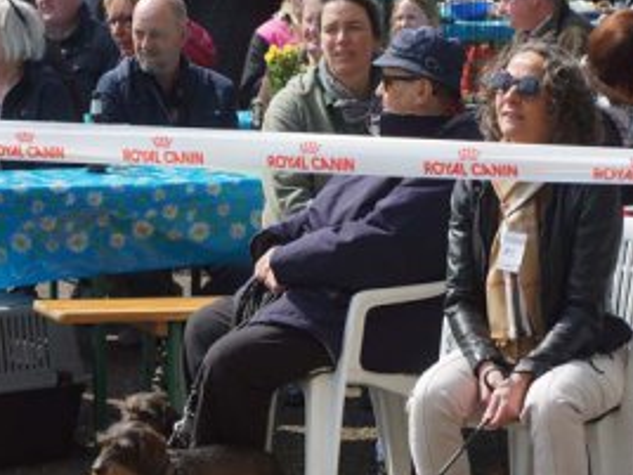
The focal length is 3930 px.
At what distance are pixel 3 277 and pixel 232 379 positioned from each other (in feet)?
5.47

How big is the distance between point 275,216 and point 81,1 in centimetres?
345

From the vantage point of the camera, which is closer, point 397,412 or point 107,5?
point 397,412

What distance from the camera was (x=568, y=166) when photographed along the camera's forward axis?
28.0 ft

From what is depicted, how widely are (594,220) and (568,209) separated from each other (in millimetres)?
79

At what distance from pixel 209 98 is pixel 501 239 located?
489 cm

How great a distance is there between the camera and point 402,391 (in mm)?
10634

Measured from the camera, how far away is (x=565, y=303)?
9420 millimetres

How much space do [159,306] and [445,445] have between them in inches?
99.0

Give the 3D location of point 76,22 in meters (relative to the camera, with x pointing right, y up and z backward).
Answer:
(-0.95, 0.85, -15.53)

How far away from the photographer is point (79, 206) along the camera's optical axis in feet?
40.7

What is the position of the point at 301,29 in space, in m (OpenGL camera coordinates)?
(-0.06, 0.84, -15.99)

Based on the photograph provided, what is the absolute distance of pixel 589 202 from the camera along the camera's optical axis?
9350mm

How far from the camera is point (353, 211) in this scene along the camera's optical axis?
35.2ft

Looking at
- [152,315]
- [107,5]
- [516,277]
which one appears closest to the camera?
[516,277]

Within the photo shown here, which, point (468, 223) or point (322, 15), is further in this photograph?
point (322, 15)

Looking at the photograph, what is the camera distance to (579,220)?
9349mm

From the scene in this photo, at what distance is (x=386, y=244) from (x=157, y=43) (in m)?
3.68

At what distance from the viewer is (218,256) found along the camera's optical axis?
12848mm

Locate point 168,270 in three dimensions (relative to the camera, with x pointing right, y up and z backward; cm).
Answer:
(-50, -11, -1323)

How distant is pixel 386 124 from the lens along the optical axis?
1051 cm

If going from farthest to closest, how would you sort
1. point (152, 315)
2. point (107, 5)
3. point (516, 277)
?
point (107, 5) → point (152, 315) → point (516, 277)

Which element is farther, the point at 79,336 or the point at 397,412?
the point at 79,336
